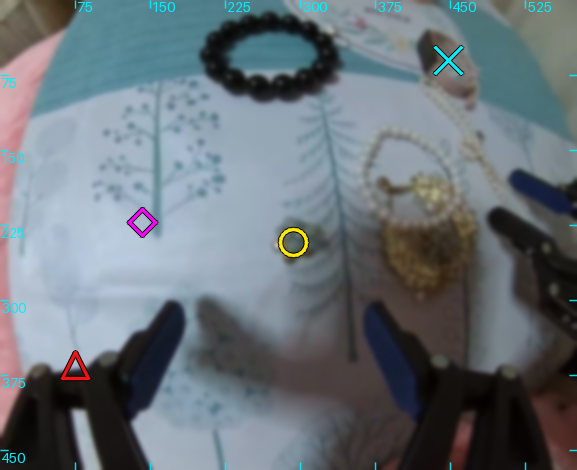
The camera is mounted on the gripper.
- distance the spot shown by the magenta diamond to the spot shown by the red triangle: 0.11 m.
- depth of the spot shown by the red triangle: 0.11 m.
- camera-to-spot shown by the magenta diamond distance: 0.13 m.
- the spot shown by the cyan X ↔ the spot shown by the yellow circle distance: 0.23 m.
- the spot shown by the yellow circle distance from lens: 0.14 m.
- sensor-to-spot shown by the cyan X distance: 0.18 m.
